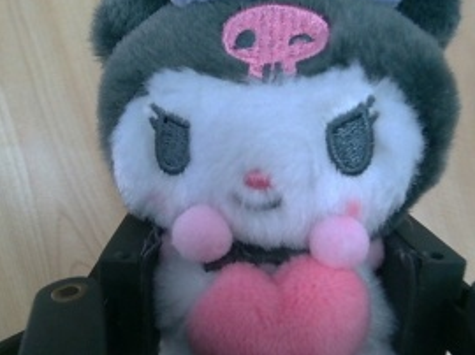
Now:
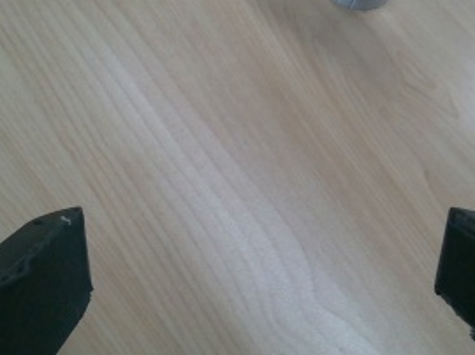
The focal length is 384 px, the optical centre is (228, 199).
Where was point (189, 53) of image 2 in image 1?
hidden
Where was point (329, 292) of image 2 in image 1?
out of view
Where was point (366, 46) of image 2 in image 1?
out of view
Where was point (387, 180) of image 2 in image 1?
out of view
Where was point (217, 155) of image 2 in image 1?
hidden
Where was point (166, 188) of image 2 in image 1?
hidden
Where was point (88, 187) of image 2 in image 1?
hidden
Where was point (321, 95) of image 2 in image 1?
[466, 204]
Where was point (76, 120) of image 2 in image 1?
hidden
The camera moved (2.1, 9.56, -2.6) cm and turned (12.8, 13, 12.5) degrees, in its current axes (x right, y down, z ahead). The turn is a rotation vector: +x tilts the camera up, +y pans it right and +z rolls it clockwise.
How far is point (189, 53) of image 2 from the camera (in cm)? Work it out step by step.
Match in image 1: hidden, so can't triangulate
Depth ≈ 24.6 cm
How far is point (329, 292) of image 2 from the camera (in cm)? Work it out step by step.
Match in image 1: out of view, so can't triangulate
Depth ≈ 21.1 cm
